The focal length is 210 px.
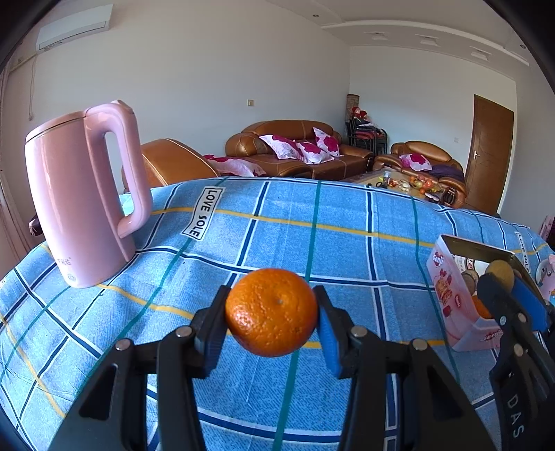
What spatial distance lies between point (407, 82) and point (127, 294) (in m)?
4.69

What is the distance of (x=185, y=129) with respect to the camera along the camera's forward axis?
1.93m

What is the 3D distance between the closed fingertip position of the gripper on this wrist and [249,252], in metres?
0.13

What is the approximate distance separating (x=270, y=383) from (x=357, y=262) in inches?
6.91

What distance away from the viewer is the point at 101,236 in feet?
0.67

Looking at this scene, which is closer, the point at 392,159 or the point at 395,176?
the point at 395,176

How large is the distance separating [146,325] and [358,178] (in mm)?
1832

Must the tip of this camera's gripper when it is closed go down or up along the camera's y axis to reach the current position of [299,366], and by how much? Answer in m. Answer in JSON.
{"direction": "down", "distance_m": 0.067}

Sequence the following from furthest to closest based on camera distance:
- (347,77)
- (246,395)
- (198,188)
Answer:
(347,77) → (198,188) → (246,395)

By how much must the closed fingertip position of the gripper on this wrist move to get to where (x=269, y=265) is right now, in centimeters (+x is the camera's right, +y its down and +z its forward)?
(-0.2, -0.1, 11.6)

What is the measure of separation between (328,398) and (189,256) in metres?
0.22

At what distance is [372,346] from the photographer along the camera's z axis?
6.8cm

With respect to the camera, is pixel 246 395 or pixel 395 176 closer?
pixel 246 395

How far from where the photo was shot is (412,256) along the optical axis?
0.25m

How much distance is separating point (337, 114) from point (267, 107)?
5.815 ft

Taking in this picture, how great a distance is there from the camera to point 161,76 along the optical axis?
1450 millimetres

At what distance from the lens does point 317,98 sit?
300.7 centimetres

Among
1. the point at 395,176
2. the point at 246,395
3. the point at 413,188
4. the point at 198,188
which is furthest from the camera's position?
the point at 395,176

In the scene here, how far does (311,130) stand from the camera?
2772 millimetres

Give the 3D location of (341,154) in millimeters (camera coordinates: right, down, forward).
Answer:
(1089, -1282, 2975)

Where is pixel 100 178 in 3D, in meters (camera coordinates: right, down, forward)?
(-0.205, -0.071, 0.187)

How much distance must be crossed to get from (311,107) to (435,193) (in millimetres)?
2439

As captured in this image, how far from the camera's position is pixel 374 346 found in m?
0.07

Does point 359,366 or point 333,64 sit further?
point 333,64

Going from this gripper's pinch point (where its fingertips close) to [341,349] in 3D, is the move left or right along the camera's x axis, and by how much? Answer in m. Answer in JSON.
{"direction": "right", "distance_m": 0.027}

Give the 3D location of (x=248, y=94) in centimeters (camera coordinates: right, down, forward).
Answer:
(-28.5, -179.2, 222.1)

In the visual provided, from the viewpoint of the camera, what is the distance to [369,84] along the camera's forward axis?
3.13 metres
